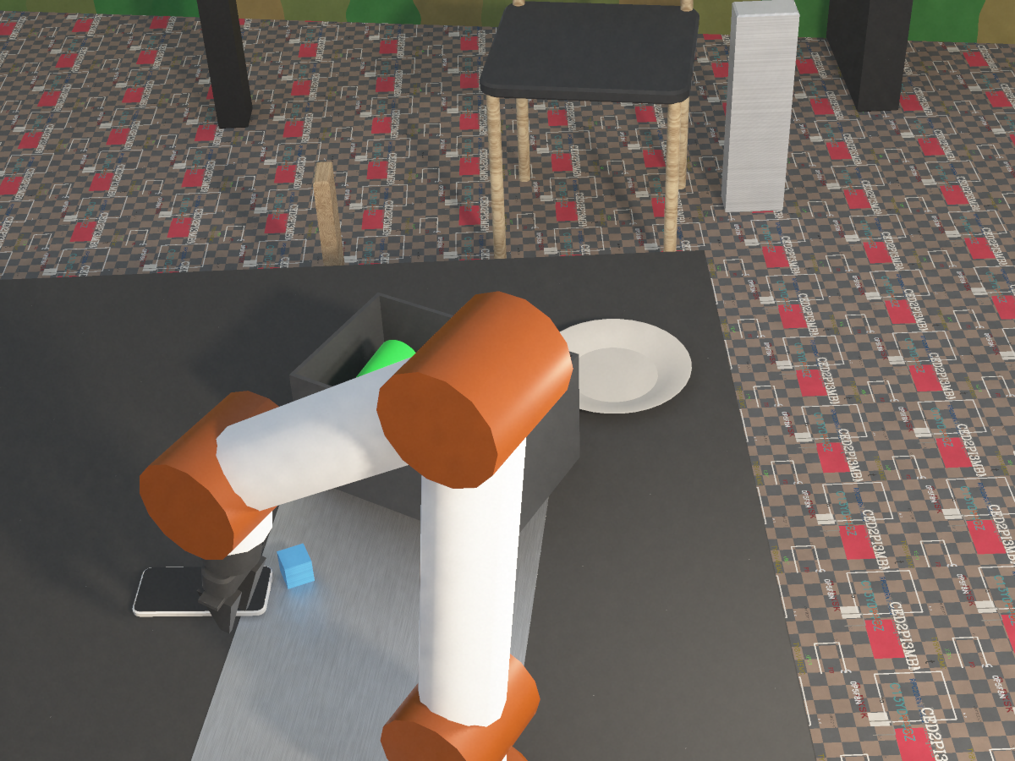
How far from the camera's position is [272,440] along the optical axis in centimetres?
132.3

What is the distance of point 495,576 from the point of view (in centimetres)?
130.8

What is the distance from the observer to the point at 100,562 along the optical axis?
1894mm

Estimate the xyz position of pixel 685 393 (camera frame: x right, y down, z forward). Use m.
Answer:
(0.245, 0.018, 2.113)

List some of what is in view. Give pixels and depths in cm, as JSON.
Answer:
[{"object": "block", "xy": [295, 566], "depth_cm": 182.9}]

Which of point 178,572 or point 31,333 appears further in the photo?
point 31,333

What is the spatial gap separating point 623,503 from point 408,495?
272mm

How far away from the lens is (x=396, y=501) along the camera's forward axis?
193.4 cm

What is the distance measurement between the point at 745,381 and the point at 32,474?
155.4 cm

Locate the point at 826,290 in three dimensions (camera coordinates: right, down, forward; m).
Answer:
(0.697, -0.197, 3.350)

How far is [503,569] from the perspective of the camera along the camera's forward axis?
4.307 ft

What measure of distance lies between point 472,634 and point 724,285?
2.14m

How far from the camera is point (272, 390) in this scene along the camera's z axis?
2.15 metres

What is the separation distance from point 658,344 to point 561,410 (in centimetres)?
31.9

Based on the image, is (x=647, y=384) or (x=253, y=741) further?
(x=647, y=384)

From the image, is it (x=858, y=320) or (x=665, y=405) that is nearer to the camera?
(x=665, y=405)

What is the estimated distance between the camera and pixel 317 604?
1823mm

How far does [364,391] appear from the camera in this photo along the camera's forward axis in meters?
1.25
